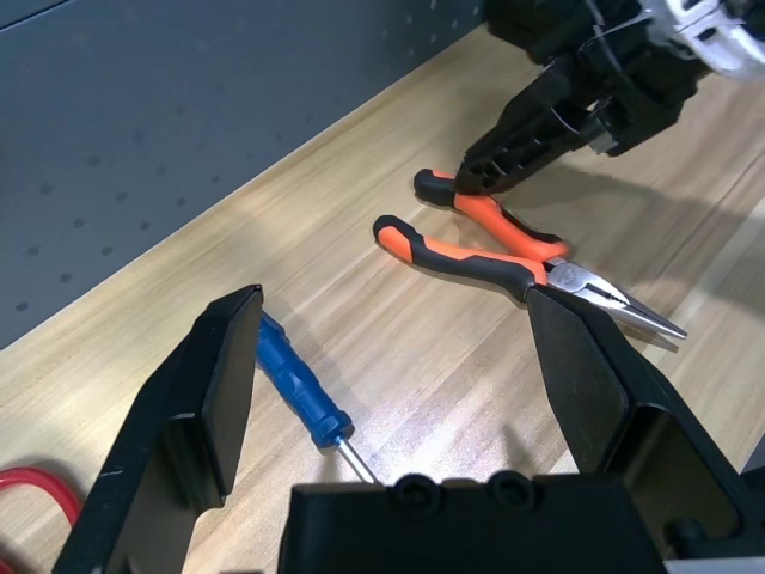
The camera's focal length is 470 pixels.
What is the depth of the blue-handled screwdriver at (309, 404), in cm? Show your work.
Physical size ~ 1.5 cm
Endpoints: (297, 413), (326, 393)
Size in pixels = sqrt((326 - 297)**2 + (413 - 393)**2) = 35 px
Distance = focal length * physical size / size in pixels = 470 * 1.5 / 35 = 20.1 cm
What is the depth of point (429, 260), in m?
0.26
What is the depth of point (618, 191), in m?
0.29
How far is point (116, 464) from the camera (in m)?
0.07
